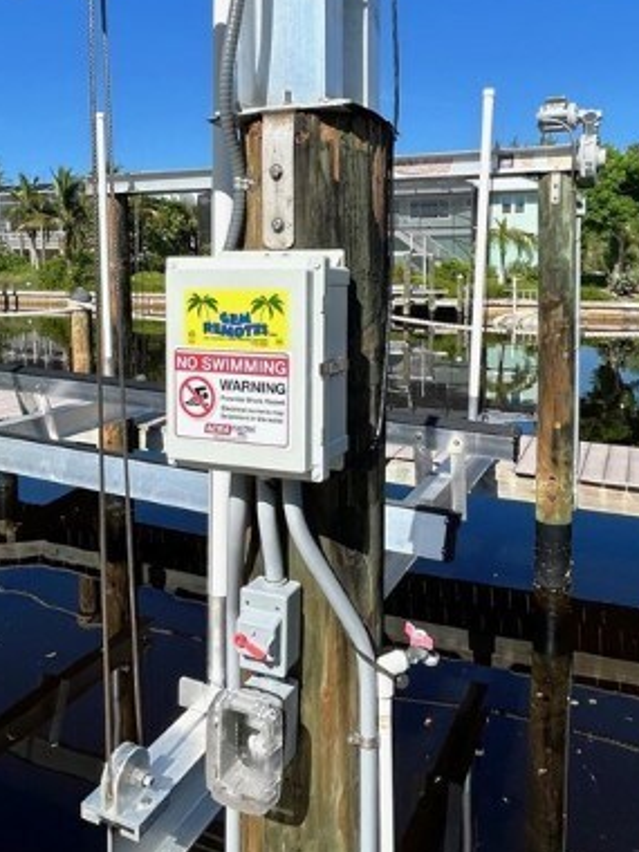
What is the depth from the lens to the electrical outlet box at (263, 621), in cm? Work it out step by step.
Edges: (271, 579), (264, 676)
Physical size parallel to the image plane: about 22.7 cm
Apparent size = sqrt((271 - 264)^2 + (676 - 579)^2) = 97 px
Focal length: about 740 px
Depth = focal length * physical size / apparent size = 740 * 22.7 / 97 = 173.2 cm
